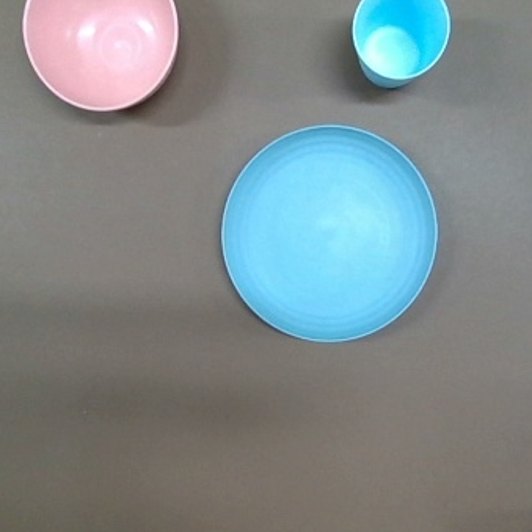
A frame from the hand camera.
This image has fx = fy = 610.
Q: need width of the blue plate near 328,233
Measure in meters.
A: approximately 0.207 meters
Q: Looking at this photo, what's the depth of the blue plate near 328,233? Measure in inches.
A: approximately 23.0 inches
